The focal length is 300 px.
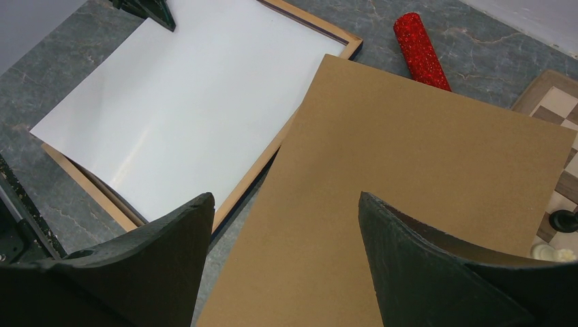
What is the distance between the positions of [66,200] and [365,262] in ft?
1.525

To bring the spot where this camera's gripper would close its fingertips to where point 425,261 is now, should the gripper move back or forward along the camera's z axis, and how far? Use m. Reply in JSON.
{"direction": "back", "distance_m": 0.073}

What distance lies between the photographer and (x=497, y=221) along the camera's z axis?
319 mm

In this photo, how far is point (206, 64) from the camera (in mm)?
501

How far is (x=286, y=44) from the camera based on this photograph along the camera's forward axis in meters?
0.486

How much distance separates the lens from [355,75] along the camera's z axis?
1.282ft

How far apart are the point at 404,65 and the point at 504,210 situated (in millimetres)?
244

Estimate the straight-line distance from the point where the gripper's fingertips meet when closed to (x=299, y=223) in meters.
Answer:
0.231

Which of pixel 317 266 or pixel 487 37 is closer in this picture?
pixel 317 266

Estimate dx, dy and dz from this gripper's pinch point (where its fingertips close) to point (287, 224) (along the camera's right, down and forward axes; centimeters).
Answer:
(0.1, 5.9, 22.7)

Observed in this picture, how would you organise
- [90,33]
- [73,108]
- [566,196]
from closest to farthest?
[566,196] → [73,108] → [90,33]

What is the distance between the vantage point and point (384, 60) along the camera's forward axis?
0.452 meters

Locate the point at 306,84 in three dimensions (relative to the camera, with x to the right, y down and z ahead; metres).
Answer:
(0.029, -0.125, 0.459)

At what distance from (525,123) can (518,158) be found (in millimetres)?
42

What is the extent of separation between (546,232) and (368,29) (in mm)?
366

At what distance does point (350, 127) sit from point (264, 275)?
0.719ft

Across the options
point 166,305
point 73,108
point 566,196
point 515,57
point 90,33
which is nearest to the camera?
point 166,305

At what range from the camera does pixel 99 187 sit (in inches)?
17.71

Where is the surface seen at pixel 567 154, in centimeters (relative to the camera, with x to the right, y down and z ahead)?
(30.2, -1.1, 31.5)

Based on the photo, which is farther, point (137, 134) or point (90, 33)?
point (90, 33)

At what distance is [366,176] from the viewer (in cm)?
36.4

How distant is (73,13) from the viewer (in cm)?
59.7

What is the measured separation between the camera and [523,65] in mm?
415

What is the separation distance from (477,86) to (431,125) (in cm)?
13.1

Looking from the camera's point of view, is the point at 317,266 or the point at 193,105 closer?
the point at 317,266

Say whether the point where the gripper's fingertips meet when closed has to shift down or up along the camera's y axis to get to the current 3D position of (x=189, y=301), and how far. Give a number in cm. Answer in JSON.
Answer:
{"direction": "down", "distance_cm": 3.6}

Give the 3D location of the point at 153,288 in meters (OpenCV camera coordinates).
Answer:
(-0.038, 0.035, 0.083)
